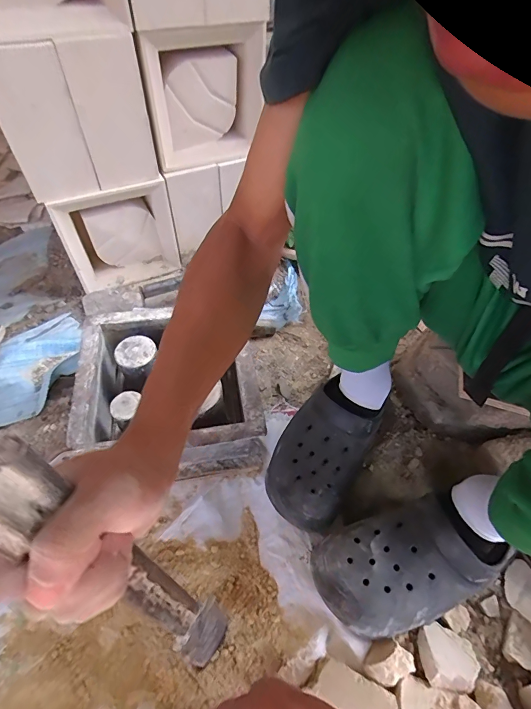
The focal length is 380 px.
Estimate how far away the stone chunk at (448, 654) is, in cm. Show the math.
Endpoints: (438, 623), (438, 688)
Physical size ≈ 7.2 cm
Size in pixels = 688 - 623 = 65 px
Depth = focal length * physical size / size in pixels = 380 * 7.2 / 65 = 42.1 cm
